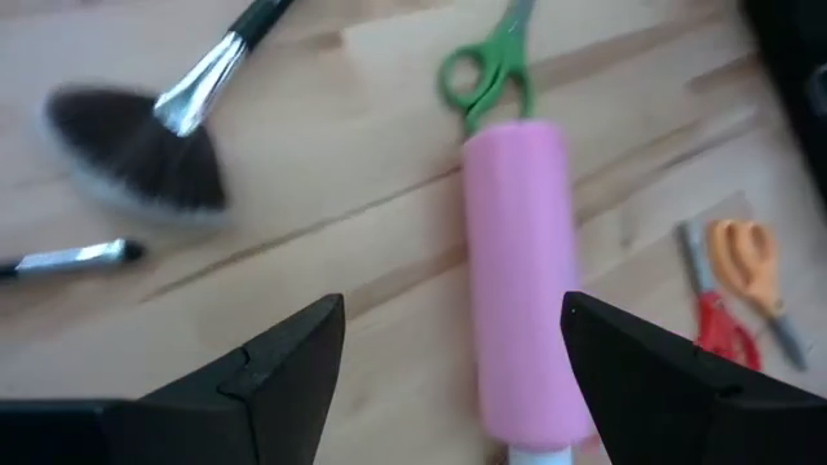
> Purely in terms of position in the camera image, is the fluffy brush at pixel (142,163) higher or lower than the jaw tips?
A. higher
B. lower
A.
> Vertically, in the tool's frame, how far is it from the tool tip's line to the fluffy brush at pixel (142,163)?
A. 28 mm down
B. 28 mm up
B.
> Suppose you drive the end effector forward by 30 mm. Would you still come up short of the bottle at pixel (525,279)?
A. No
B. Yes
B.
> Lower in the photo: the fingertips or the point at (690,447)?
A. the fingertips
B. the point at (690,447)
B.
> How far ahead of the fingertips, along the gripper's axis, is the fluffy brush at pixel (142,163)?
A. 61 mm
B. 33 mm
A.
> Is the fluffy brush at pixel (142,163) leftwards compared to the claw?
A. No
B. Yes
B.
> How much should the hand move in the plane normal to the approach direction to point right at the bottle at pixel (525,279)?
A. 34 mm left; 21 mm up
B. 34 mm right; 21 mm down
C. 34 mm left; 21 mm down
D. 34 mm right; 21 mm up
B.
